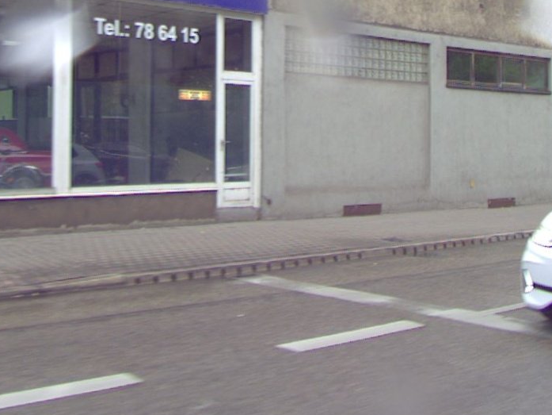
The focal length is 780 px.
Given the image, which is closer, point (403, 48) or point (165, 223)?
point (165, 223)

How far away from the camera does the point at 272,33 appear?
13.9 metres

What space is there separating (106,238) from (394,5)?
8.29 metres

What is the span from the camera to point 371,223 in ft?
45.9

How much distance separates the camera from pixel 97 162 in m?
17.4

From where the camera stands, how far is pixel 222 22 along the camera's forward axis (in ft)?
46.6

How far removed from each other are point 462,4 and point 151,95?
725 cm

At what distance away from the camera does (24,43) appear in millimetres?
17761

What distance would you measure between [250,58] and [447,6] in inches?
230

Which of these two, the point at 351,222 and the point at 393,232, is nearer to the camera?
the point at 393,232

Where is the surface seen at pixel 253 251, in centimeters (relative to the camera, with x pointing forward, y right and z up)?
(1051, -32, -55)

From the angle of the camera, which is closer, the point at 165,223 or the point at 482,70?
the point at 165,223

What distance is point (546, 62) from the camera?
20175 mm

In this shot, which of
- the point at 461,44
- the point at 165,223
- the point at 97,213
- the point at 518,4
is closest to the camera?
the point at 97,213

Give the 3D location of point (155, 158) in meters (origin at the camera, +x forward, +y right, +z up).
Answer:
(16.88, -2.66, 1.02)

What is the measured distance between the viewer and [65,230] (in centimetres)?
1136

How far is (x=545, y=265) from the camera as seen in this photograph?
6659 mm

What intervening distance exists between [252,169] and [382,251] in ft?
10.2

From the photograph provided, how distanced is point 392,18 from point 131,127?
19.5 ft

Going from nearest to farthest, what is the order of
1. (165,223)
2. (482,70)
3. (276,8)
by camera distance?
(165,223) < (276,8) < (482,70)

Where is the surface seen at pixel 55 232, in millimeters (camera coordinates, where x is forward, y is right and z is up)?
(11244, -3234, -368)

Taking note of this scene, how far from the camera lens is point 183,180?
14.9 meters

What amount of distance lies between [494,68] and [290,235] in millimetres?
9039
